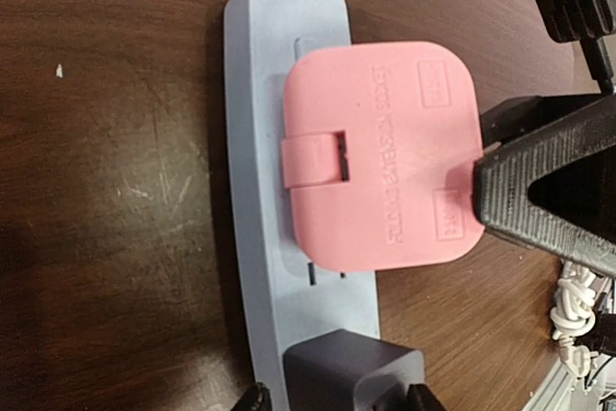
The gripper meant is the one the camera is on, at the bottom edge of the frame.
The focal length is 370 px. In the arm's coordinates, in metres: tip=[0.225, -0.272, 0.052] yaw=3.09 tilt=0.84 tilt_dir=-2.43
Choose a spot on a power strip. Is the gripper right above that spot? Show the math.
Power strip: pixel (285, 15)
Spot straight below the gripper: (338, 401)
Error right in the image ≈ -0.010 m
Error up in the image ≈ 0.121 m
Image right, in the arm's axes = (cos(yaw), sin(yaw)) = (cos(3.09), sin(3.09)) = (-0.999, 0.052)
Image up, in the arm's axes = (-sin(yaw), cos(yaw)) = (-0.052, -0.999)
Move = error right · image right + error up · image up = -0.010 · (-0.999, 0.052) + 0.121 · (-0.052, -0.999) = (0.004, -0.121) m
Goal = tip + move = (0.225, -0.272) + (0.004, -0.121) = (0.229, -0.393) m
Distance to move = √(0.004² + (-0.121)²) = 0.121 m
Lined up (within 0.02 m)? 0.121 ≥ 0.02, so no
